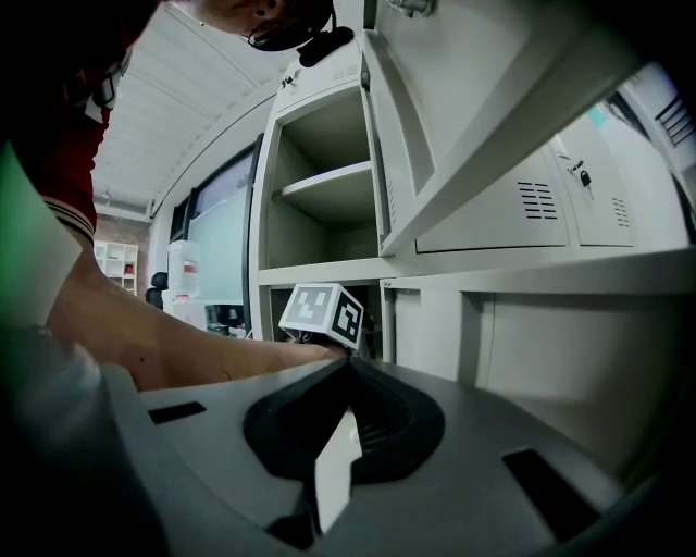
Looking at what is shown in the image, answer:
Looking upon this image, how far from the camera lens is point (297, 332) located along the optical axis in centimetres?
18.5

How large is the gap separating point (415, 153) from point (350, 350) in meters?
0.21

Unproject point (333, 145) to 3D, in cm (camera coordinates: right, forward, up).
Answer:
(-5.3, 46.3, 43.6)

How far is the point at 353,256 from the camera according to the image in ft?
2.20

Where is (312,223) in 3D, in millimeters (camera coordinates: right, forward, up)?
(-125, 543, 179)

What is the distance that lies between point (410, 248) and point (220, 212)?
2.30 metres

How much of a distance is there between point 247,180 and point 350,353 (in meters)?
2.04

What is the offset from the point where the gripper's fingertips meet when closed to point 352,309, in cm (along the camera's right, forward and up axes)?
(1.2, 10.4, 0.9)

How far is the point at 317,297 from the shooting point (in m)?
0.19

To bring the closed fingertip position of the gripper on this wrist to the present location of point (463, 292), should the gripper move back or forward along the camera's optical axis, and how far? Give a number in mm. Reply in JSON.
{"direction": "back", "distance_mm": 21}

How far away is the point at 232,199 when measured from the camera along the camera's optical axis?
155.6 cm

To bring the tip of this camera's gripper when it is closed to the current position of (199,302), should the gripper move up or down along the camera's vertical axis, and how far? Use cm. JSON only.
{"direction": "down", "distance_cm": 17.0}

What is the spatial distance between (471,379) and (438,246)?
165mm

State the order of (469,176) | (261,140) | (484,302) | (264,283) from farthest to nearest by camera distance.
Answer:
(261,140) → (264,283) → (484,302) → (469,176)

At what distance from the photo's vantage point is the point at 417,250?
214 millimetres

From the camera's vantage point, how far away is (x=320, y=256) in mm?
591

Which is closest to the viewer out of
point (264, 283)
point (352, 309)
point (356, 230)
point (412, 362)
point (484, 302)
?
point (484, 302)

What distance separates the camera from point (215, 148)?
1373mm

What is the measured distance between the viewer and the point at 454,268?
0.19 metres

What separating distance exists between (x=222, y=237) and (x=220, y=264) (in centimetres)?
31.1

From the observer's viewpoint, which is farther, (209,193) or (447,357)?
(209,193)

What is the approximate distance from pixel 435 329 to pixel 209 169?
2996 millimetres

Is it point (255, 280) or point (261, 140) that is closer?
point (255, 280)

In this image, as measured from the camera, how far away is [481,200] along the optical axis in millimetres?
181

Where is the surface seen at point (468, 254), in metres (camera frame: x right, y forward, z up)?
(0.157, 0.188, 0.029)

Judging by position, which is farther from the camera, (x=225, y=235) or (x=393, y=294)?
(x=225, y=235)

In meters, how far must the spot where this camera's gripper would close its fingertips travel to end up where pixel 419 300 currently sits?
0.10
